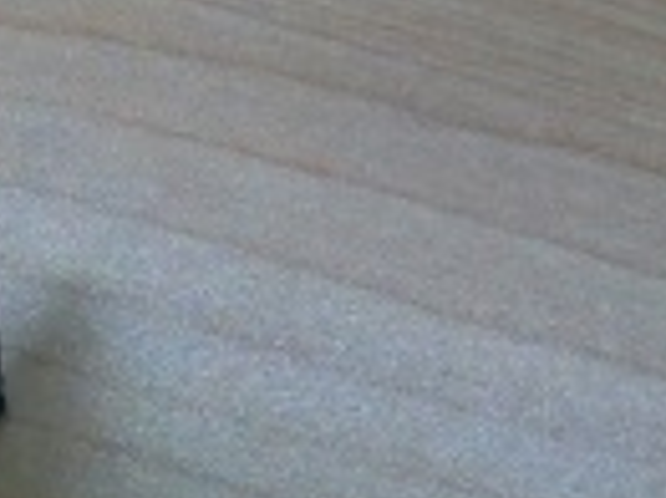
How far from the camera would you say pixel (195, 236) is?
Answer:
The depth is 10.4 cm.
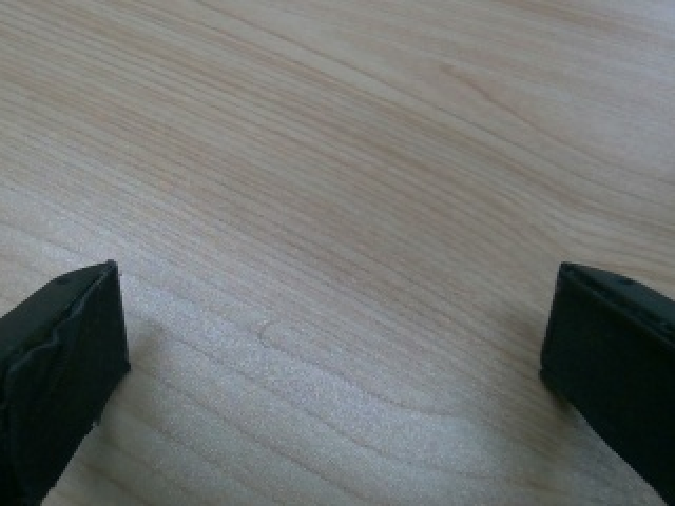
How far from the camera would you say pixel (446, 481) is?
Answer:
The depth is 9.0 cm.
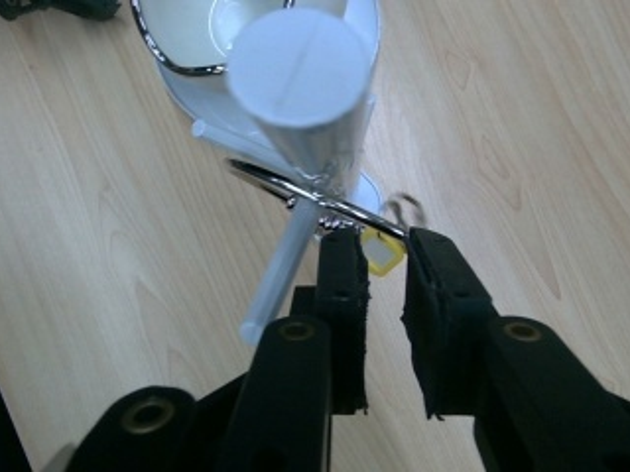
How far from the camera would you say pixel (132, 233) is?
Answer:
The depth is 32.9 cm.
